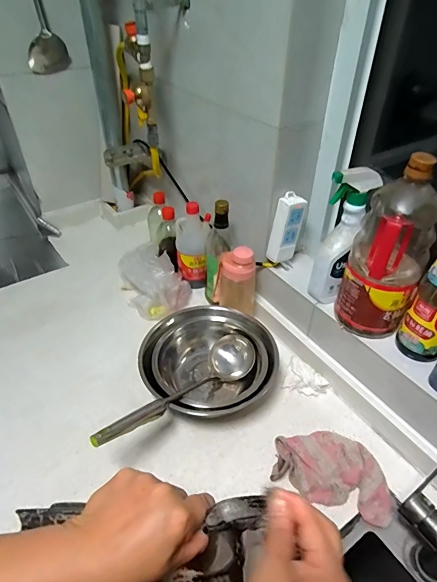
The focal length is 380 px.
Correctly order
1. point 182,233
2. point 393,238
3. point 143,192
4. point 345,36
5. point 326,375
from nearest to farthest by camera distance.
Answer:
point 393,238
point 345,36
point 326,375
point 182,233
point 143,192

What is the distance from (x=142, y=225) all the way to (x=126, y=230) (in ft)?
0.159

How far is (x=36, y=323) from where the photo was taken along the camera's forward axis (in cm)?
86.8

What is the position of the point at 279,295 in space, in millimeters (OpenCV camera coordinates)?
(131, 10, 821)

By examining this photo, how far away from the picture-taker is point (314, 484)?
56.6cm

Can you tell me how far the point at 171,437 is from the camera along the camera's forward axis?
645 mm

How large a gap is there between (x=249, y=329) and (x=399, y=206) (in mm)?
336

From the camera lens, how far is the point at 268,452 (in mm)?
622

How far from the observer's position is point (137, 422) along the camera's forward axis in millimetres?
543

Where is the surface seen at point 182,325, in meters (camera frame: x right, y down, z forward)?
(-0.071, 0.068, 0.749)

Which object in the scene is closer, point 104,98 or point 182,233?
point 182,233

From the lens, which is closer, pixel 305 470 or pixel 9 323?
pixel 305 470

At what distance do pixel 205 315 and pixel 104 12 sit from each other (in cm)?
76.1

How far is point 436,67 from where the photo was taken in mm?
1756

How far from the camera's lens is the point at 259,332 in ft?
2.316

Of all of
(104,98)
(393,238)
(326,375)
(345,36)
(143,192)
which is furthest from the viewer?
(143,192)

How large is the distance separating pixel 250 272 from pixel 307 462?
34.1 cm

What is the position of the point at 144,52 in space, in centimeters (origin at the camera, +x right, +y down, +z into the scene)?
(-13.7, -44.3, 70.8)

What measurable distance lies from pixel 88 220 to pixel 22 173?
0.354 meters

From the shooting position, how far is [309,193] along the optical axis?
746 millimetres

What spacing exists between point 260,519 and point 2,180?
148.8 cm

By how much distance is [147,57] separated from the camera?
0.719m

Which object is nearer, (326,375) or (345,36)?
(345,36)
